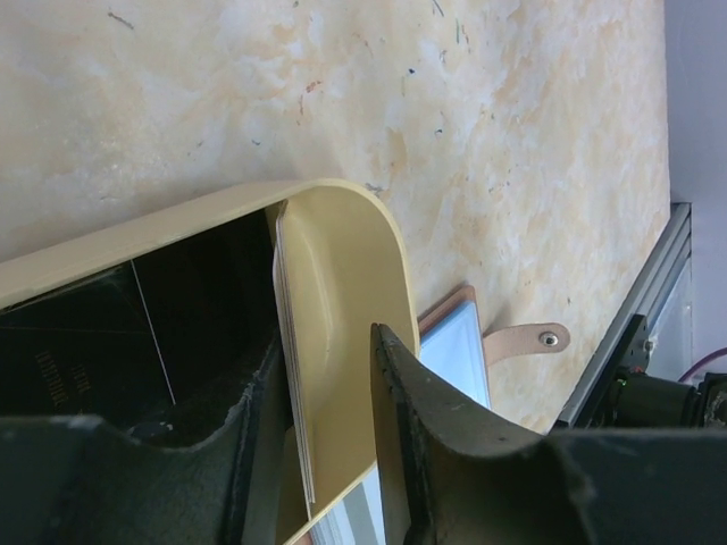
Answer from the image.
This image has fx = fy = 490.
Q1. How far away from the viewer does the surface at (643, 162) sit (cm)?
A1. around 50.1 centimeters

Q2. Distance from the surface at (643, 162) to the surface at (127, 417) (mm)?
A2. around 523 millimeters

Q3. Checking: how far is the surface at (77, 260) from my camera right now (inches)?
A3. around 4.0 inches

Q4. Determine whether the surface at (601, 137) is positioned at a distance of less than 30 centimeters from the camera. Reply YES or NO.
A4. NO

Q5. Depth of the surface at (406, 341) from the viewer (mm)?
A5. around 178 millimeters

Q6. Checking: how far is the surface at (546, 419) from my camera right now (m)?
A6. around 0.397 meters

